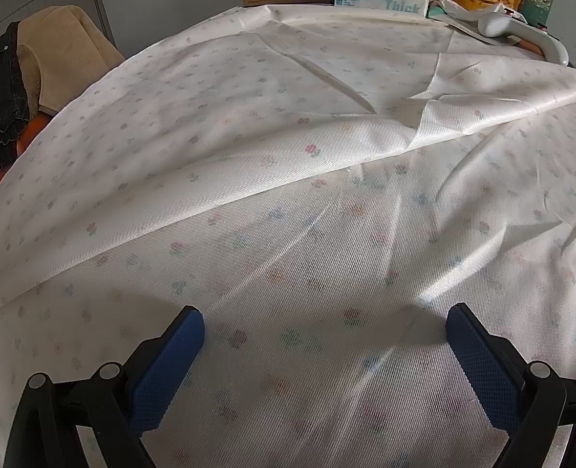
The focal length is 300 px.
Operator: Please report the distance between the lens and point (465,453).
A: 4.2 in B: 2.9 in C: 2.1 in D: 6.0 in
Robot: B
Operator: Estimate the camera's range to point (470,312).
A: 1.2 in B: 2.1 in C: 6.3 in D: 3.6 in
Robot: D
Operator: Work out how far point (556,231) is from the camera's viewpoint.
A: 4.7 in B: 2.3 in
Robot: A
